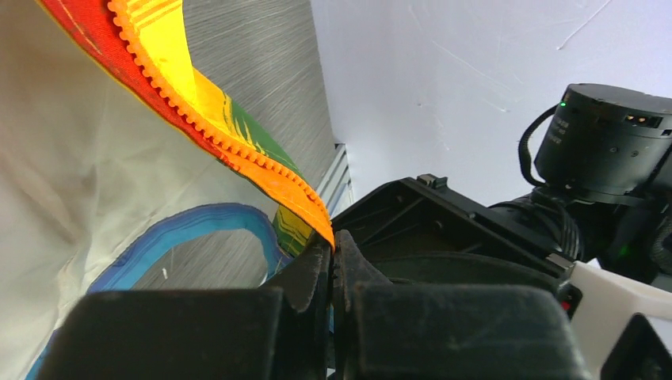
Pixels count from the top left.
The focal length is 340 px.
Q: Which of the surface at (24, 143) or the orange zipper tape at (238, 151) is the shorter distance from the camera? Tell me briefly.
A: The orange zipper tape at (238, 151) is closer.
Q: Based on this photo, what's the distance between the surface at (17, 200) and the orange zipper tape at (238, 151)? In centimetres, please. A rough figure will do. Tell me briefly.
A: About 12 centimeters.
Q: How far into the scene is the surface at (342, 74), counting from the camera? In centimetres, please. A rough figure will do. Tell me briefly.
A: Depth: 51 centimeters.
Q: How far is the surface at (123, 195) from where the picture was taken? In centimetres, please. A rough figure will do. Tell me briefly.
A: 20 centimeters from the camera.
